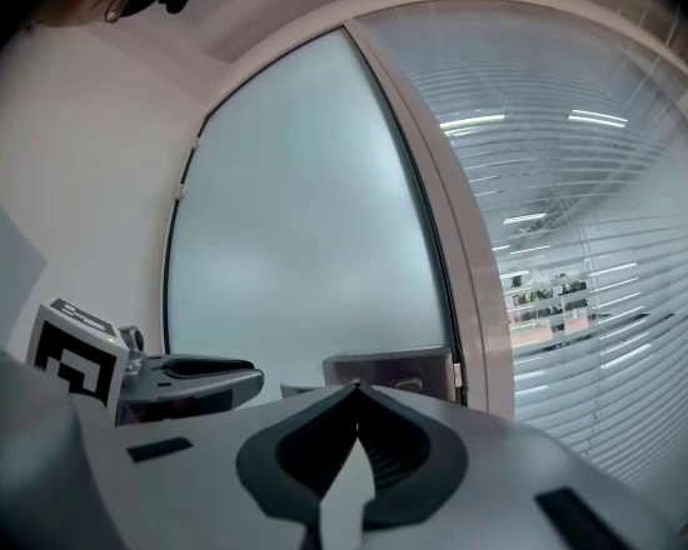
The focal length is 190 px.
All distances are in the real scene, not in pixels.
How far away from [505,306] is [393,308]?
5.32 inches

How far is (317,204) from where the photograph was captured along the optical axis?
324 millimetres

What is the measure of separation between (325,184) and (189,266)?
1.571 feet

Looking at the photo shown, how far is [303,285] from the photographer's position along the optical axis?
0.303 meters

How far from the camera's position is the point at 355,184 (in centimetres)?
29.9

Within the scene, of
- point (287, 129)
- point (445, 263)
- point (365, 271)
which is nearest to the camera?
point (445, 263)

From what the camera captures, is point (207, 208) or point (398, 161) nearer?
point (398, 161)

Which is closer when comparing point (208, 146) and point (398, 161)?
point (398, 161)

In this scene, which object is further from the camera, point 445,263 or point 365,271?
point 365,271

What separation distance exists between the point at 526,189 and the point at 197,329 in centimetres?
72.1

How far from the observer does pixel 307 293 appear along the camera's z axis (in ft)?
0.978

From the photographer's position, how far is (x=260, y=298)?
1.105 feet

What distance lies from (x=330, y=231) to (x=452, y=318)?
217 mm

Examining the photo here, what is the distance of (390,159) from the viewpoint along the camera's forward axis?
280mm

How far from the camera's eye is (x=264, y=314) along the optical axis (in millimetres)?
327

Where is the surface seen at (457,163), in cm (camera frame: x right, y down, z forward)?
(14.7, -15.2, 20.8)

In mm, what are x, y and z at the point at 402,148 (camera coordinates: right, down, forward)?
(93, -213, 276)

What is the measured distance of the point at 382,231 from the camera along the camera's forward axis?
0.266m

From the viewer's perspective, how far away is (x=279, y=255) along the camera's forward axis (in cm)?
33.6

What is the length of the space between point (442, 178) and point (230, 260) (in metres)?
0.432

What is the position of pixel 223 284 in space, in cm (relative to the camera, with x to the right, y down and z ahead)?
(-27.4, 1.8, 39.5)

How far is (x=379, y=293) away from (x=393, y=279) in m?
0.026

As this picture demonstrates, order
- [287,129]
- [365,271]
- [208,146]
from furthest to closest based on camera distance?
1. [208,146]
2. [287,129]
3. [365,271]
